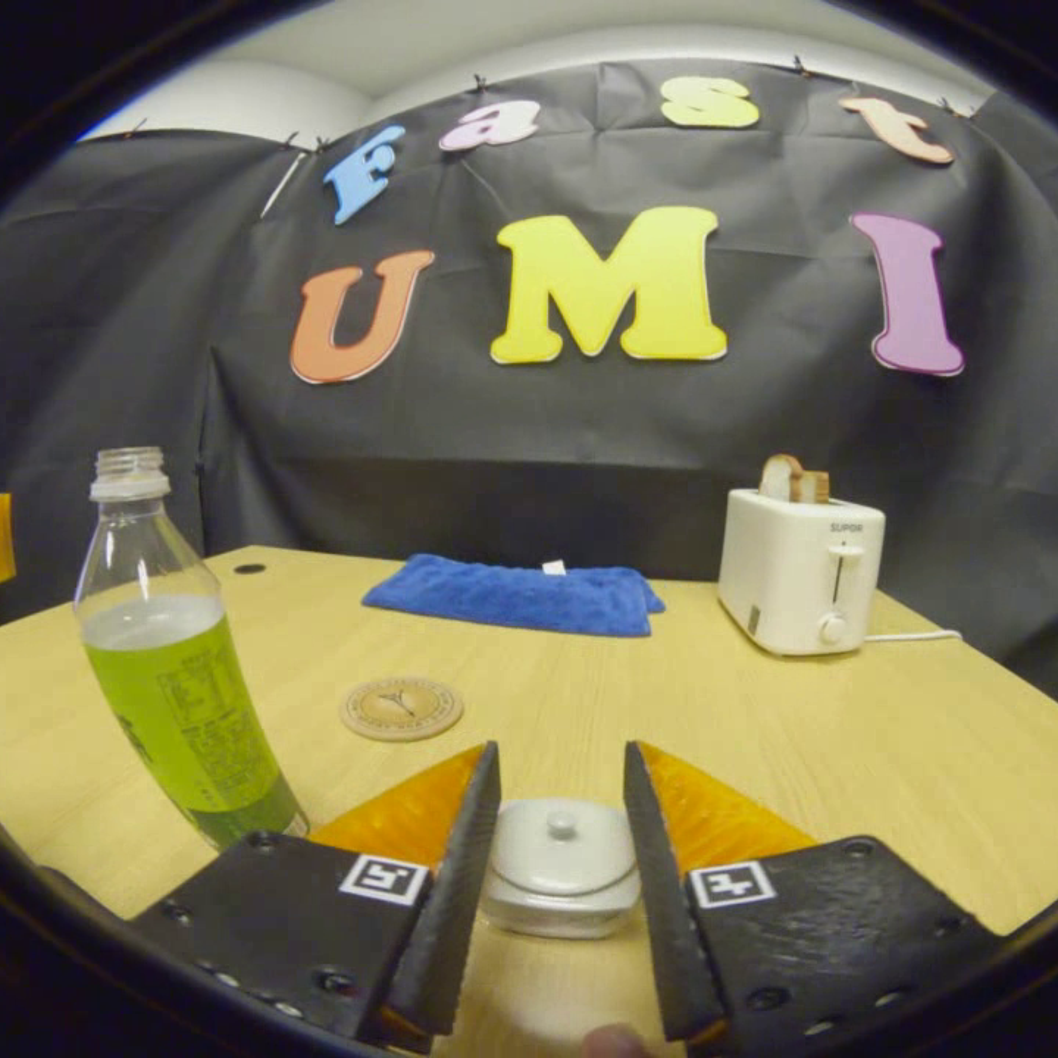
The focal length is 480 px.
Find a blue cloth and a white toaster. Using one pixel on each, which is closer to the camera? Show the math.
Blue cloth: at (512, 594), depth ≈ 58.8 cm
White toaster: at (801, 570), depth ≈ 41.5 cm
Comparison: 41.5 < 58.8
Answer: white toaster
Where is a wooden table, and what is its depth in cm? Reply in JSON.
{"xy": [923, 750], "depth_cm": 25.2}
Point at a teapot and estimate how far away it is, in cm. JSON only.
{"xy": [562, 882], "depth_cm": 11.0}
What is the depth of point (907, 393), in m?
0.522
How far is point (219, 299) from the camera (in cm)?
87.8
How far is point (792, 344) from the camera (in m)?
0.562
